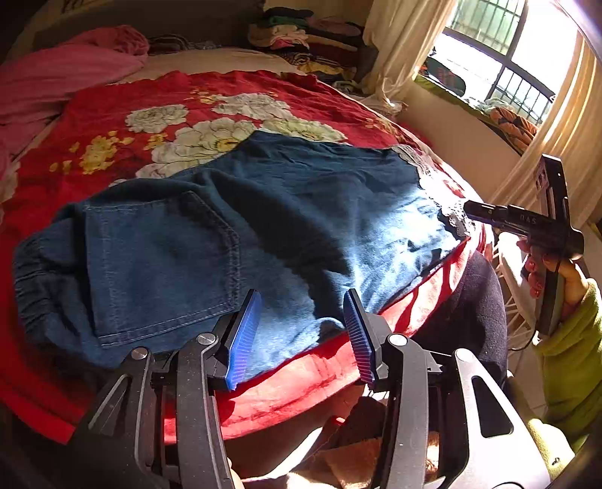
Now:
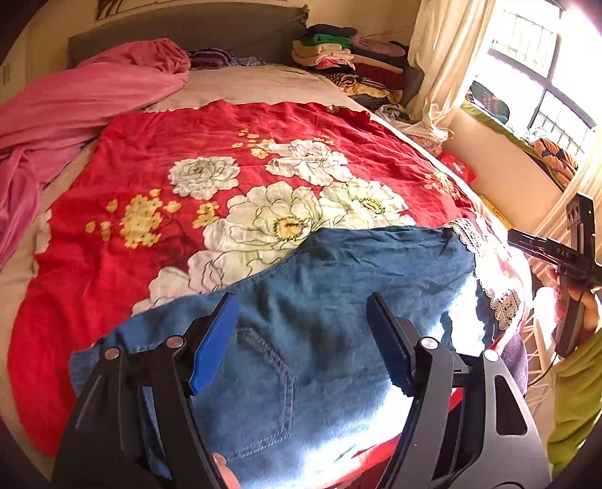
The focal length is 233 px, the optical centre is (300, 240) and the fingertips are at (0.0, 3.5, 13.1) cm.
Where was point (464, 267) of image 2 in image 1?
[405, 174]
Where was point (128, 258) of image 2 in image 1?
[84, 182]
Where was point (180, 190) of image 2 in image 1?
[135, 128]
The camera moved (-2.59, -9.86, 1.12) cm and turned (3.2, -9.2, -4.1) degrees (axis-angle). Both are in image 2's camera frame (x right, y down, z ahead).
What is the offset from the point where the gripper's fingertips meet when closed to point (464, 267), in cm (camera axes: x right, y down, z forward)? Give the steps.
In image 1: (405, 174)
Lens distortion: too large to triangulate
Depth ~ 26.5 cm
Right of the camera ~ 23.1 cm
Down from the camera ~ 3.8 cm
From the fingertips = (right, down, depth) - fingertips = (23.1, 3.8, 26.5) - (0.0, 3.5, 13.1) = (23.1, 0.3, 13.4) cm
Is that point where the fingertips would close? no
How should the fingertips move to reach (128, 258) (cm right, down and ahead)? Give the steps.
In image 1: (84, 182)
Lens distortion: too large to triangulate
Depth ~ 21.6 cm
Right of the camera ~ -20.0 cm
Down from the camera ~ 2.1 cm
From the fingertips = (right, down, depth) - fingertips = (-20.0, 2.1, 21.6) - (0.0, 3.5, 13.1) = (-20.0, -1.4, 8.5) cm
Is that point where the fingertips would close? no
